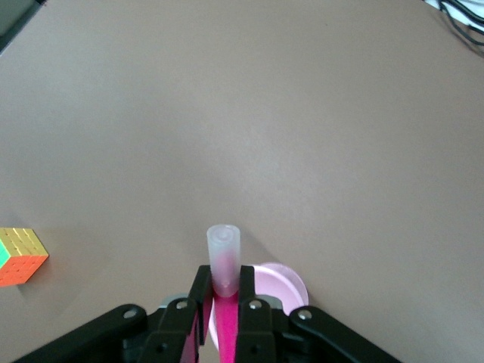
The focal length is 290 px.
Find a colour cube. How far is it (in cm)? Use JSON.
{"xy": [22, 255], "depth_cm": 39.9}
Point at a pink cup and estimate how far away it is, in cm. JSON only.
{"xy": [286, 281], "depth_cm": 24.1}
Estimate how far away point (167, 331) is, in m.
0.095
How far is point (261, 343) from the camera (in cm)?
8.8
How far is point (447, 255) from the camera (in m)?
0.295
